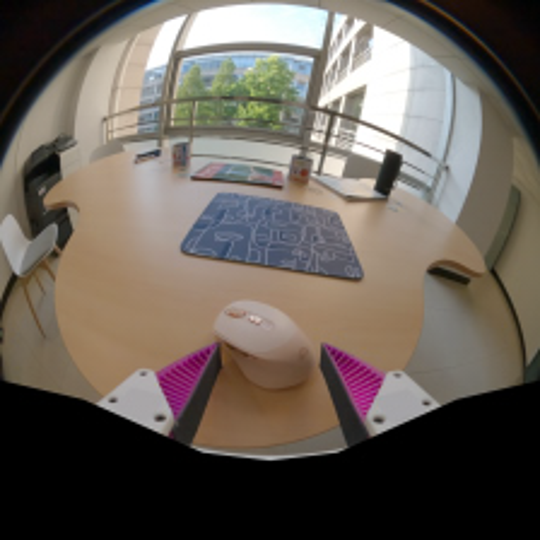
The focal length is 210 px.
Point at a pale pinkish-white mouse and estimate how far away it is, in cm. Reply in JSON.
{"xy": [266, 341], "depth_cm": 17.8}
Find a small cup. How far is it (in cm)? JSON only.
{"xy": [300, 167], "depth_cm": 60.5}
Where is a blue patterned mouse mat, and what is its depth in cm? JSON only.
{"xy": [271, 235], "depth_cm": 37.3}
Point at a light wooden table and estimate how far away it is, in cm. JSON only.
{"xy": [121, 278], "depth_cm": 24.6}
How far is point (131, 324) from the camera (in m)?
0.200
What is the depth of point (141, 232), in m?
0.330
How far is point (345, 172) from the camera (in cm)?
140.4
